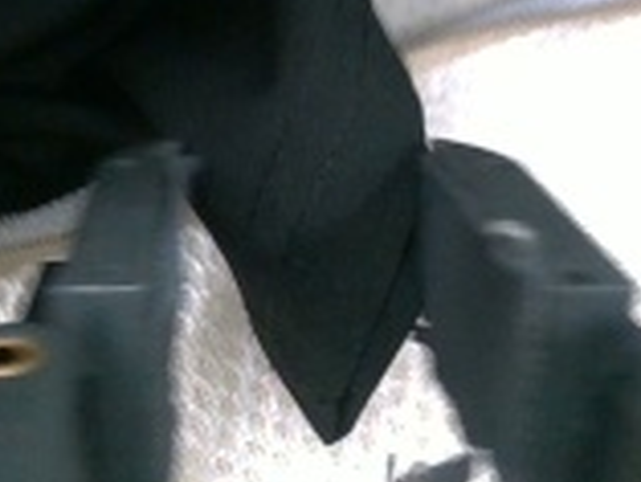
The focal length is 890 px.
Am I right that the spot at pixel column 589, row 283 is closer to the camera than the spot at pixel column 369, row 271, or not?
yes
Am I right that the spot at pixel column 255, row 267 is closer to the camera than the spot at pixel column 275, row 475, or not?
yes
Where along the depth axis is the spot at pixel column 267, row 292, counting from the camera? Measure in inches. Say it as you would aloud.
four inches
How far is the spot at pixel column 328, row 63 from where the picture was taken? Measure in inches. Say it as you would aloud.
three inches
